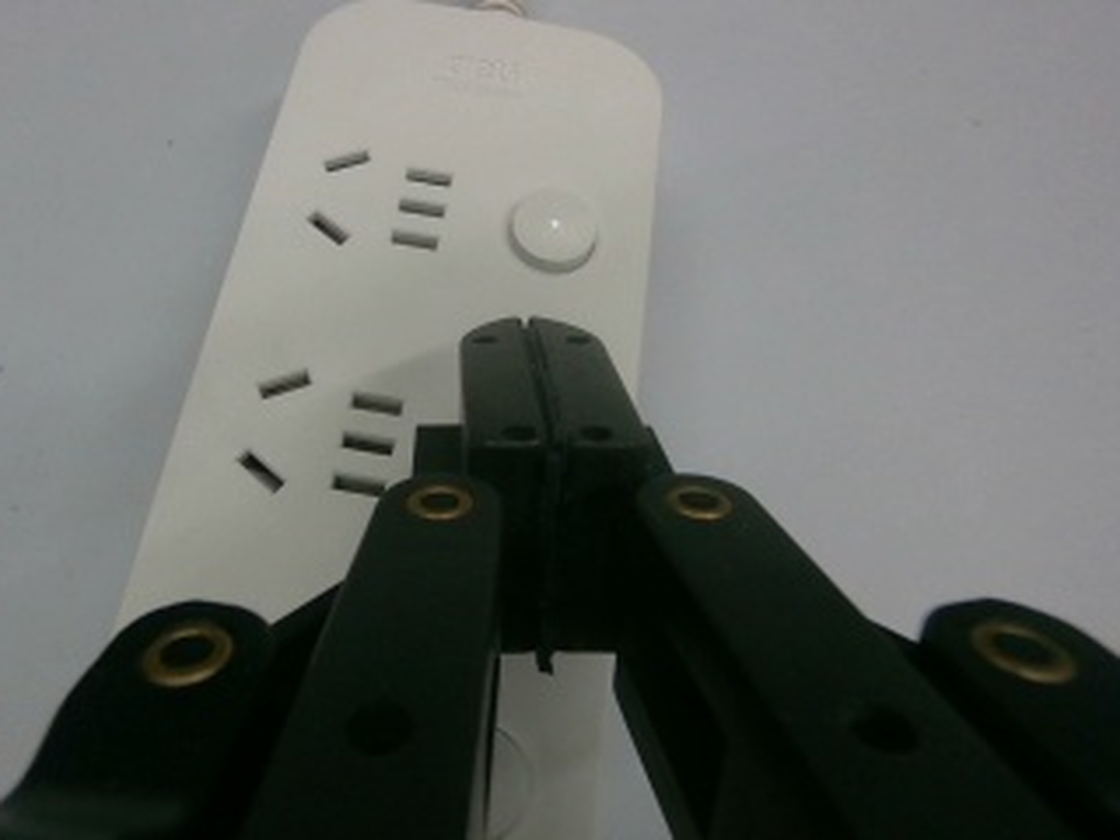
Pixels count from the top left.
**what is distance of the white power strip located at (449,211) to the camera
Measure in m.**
It's roughly 0.129 metres from the lens.

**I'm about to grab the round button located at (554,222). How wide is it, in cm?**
It measures about 1.4 centimetres.

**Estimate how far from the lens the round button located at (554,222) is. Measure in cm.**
Looks like 12.8 centimetres.

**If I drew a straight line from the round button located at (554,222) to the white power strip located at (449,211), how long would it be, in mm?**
Straight line: 18 millimetres.

